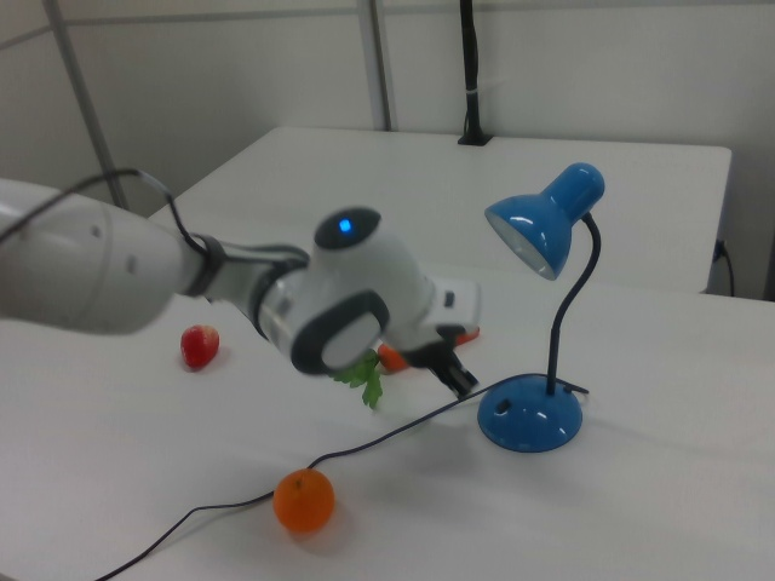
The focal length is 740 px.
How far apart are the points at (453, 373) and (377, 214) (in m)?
0.248
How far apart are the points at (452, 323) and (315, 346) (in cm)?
15.9
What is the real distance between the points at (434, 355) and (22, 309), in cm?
45.6
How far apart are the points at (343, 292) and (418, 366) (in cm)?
18.5
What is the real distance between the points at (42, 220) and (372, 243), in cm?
30.0
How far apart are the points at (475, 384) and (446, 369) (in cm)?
4.0
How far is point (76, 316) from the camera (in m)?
0.565
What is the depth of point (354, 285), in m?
0.732
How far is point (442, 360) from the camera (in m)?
0.869
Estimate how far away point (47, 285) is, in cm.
53.7
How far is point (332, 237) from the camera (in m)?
0.724
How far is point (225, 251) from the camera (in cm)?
76.3
